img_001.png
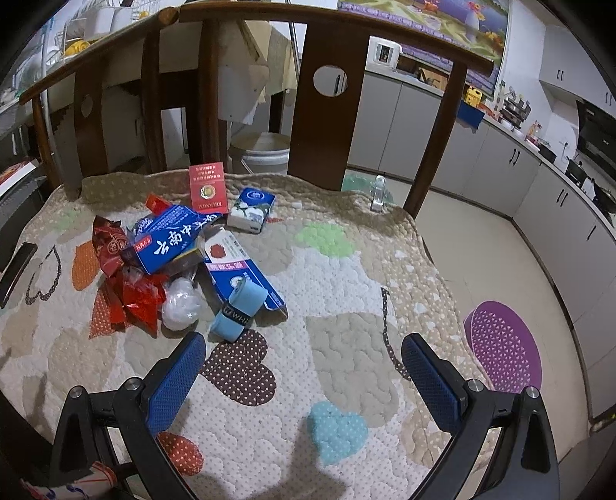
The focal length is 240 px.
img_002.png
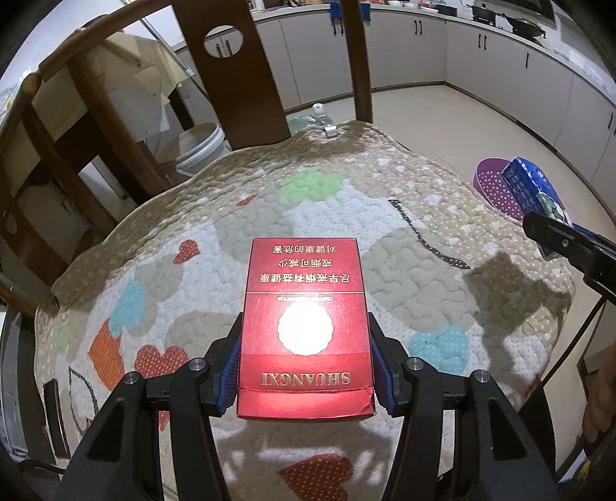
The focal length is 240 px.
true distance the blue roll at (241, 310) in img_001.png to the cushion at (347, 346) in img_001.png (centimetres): 11.0
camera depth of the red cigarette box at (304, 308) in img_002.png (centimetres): 9.7
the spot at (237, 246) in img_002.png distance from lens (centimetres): 27.0
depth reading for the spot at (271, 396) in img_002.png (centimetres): 7.7
